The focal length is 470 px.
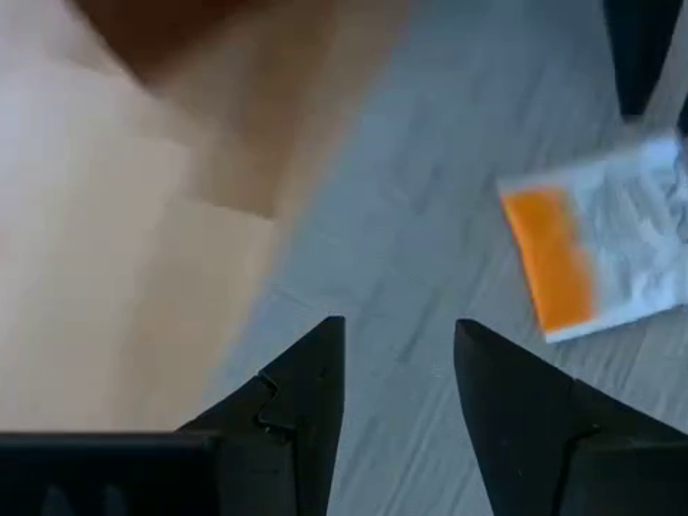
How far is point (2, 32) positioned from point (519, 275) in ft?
0.80

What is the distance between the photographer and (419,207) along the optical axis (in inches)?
7.31

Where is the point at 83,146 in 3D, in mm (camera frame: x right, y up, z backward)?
(-108, 46, -197)

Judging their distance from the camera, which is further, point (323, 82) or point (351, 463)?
point (323, 82)

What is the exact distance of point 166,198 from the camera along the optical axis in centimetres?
19.1

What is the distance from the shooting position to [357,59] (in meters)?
0.20

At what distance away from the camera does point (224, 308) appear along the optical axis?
0.597 ft

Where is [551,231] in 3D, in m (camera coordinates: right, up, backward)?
(0.082, 0.011, -0.180)

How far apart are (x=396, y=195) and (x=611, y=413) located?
0.439 feet

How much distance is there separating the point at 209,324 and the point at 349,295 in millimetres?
55

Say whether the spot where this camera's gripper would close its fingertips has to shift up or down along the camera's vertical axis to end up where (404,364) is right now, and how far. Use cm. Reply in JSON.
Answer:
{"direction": "down", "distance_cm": 2.0}

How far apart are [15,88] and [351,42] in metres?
0.14

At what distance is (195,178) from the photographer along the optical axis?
7.56 inches

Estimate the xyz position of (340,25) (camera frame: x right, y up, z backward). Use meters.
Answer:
(-0.001, 0.101, -0.202)

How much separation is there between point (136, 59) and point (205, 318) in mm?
116

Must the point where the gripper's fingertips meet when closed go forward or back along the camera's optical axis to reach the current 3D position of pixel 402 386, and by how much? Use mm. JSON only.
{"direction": "forward", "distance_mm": 65}

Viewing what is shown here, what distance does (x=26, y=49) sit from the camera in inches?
8.12

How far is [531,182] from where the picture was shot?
18.5 centimetres

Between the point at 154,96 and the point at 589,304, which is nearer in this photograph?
the point at 589,304

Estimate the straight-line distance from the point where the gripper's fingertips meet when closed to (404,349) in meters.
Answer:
0.07

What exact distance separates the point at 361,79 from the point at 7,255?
0.526ft

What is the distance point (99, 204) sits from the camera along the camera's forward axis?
19.2 cm

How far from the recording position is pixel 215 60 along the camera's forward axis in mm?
201

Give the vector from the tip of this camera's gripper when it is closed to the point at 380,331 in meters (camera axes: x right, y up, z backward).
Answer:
(-0.001, -0.008, -0.069)
